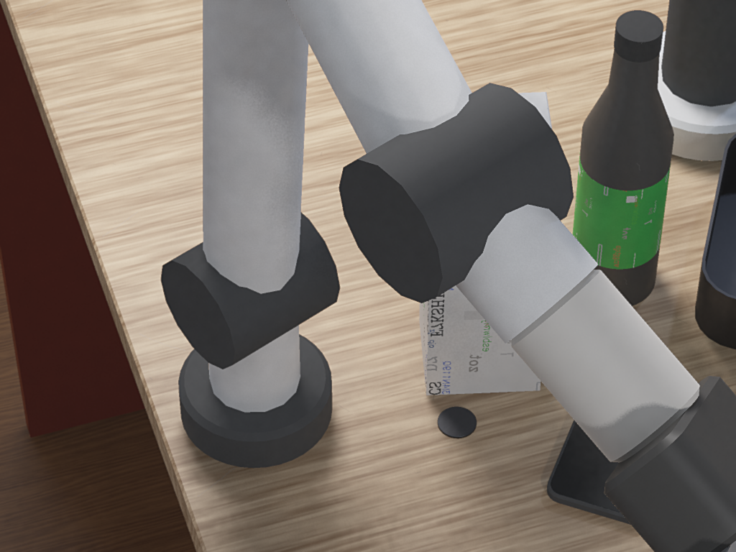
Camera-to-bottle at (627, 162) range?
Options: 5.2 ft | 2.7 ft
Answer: 5.2 ft
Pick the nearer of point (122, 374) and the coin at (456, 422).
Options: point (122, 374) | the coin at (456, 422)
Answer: the coin at (456, 422)
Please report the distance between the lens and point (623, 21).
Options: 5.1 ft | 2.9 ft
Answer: 5.1 ft
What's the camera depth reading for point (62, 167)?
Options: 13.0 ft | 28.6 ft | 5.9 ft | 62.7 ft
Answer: 5.9 ft
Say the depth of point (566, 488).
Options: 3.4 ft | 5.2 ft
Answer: 5.2 ft
